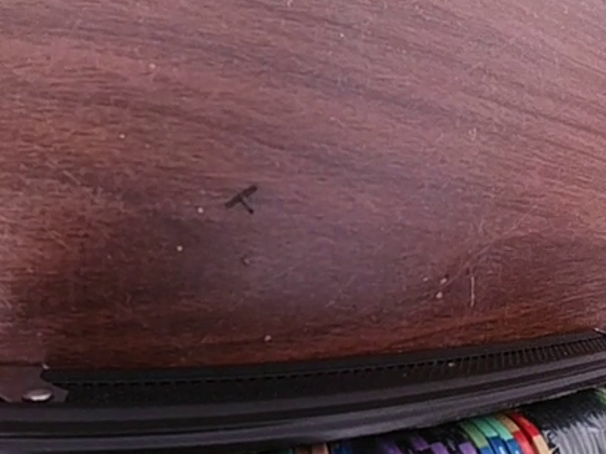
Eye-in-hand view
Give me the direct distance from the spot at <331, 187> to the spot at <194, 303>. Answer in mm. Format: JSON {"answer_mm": 40}
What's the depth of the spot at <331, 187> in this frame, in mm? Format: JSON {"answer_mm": 113}
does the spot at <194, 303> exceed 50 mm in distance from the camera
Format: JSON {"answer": true}
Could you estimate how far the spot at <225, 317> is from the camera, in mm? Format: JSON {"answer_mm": 106}
